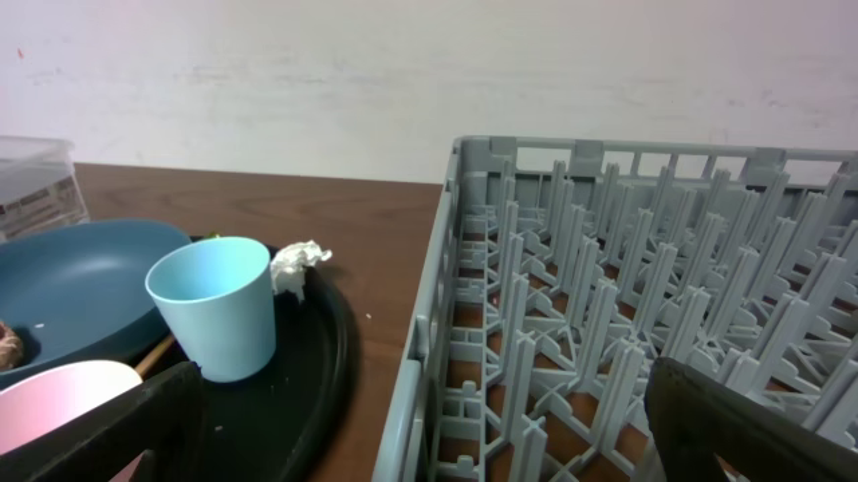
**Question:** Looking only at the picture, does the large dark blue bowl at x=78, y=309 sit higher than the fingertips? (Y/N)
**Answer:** Y

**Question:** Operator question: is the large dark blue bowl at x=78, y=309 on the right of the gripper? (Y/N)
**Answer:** N

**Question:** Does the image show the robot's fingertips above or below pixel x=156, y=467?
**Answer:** above

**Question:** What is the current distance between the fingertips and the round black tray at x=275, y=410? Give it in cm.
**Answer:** 23.5 cm

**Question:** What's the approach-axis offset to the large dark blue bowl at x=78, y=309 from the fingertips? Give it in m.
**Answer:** 0.241 m

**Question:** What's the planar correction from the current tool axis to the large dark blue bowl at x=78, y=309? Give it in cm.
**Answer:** left 30.3 cm, down 14.1 cm

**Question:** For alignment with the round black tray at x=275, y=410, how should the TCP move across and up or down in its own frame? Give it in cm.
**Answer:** left 10.2 cm, down 15.5 cm

